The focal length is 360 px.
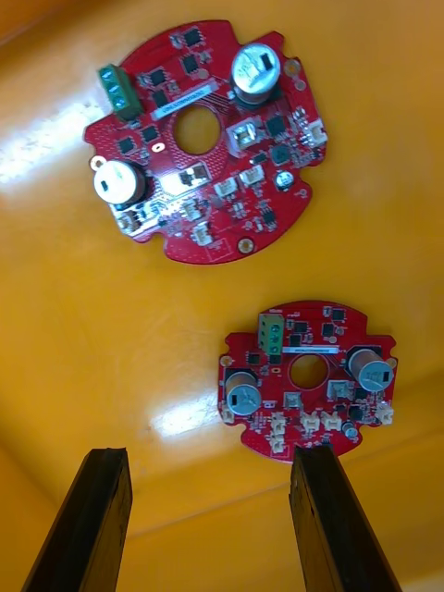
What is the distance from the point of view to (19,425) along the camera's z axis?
20.6 cm

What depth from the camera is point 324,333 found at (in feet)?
0.59

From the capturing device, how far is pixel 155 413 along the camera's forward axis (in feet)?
0.67

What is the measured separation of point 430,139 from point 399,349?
0.10 meters

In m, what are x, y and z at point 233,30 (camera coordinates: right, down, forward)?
(0.008, -0.096, 0.134)

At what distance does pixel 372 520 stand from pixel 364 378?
88 mm

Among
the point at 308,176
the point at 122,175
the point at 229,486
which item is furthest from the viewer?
the point at 229,486

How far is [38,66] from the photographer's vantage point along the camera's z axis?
5.54 inches

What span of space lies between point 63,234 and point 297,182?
0.346 feet

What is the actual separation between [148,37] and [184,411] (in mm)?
177

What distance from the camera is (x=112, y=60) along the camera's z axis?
0.14 m

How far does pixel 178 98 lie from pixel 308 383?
0.15m

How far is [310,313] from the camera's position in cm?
17.8

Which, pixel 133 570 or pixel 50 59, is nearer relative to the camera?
pixel 50 59

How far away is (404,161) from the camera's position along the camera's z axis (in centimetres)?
15.4

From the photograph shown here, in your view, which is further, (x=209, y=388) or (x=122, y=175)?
(x=209, y=388)

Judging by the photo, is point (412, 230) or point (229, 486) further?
point (229, 486)

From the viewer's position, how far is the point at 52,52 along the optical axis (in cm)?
13.9

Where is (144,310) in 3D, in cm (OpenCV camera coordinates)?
(-3.4, 1.1, 18.0)

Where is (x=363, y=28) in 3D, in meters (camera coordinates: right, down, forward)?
(0.057, -0.098, 0.137)

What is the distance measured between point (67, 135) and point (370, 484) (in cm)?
23.9

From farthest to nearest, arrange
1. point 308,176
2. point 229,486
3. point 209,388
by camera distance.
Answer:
point 229,486, point 209,388, point 308,176

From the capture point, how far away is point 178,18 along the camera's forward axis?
0.14 metres
